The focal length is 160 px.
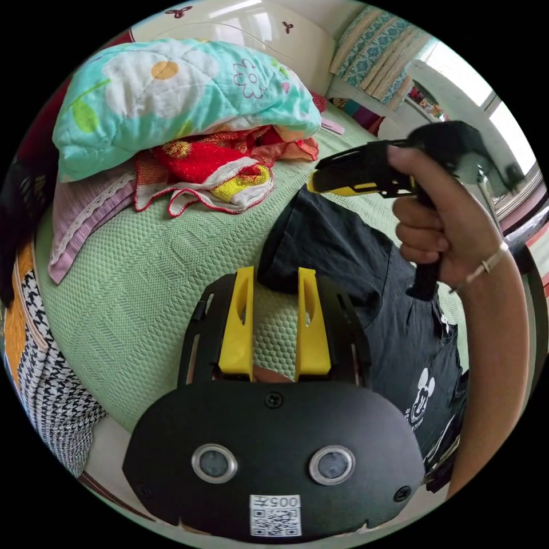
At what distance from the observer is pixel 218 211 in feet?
0.685

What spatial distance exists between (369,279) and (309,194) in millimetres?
176

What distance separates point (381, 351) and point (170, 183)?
1.332 feet

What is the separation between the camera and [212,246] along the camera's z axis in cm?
19.0

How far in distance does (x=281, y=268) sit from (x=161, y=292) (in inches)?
5.79

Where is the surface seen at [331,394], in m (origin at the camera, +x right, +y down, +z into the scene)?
(0.020, 0.041, 0.048)

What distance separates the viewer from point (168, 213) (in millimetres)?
177

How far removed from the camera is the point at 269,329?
0.178 m

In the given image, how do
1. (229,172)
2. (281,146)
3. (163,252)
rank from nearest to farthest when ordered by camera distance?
(163,252) → (229,172) → (281,146)

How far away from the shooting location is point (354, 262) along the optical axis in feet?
0.726

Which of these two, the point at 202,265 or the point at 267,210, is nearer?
the point at 202,265

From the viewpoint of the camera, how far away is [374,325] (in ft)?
0.676

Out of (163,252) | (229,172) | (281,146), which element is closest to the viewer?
(163,252)

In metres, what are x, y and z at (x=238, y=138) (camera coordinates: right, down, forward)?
(-0.068, -0.243, 0.212)

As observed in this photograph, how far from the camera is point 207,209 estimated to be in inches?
8.10

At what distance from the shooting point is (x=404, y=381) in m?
0.207

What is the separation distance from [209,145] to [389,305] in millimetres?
376

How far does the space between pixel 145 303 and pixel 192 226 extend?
115mm

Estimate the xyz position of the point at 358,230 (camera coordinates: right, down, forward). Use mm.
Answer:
(148, -88, 267)

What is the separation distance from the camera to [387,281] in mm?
245

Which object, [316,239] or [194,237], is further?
[316,239]

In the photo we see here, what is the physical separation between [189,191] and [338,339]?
0.773 feet
